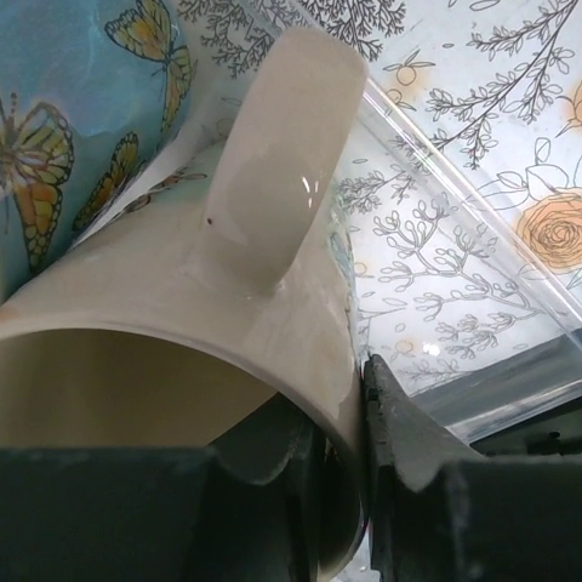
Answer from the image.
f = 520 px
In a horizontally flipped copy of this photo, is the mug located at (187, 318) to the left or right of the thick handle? right
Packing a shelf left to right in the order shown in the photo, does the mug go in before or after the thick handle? before
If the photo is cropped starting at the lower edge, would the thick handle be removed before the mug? no
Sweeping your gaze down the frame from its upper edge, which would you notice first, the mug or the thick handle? the thick handle
